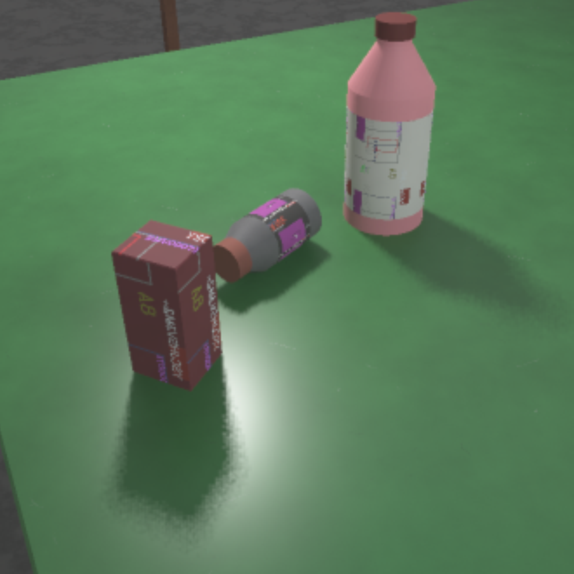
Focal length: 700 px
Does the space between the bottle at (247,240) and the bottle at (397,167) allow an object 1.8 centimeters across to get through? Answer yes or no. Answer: yes
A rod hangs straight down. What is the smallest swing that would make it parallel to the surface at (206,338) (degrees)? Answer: 0
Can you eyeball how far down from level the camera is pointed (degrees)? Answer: 37
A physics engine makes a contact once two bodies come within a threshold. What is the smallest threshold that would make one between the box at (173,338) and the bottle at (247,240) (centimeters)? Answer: 6.0
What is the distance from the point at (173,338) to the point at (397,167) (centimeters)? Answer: 23.0
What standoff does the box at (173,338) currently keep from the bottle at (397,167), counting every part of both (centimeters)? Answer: 18.0
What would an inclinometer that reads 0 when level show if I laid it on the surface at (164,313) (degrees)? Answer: 90
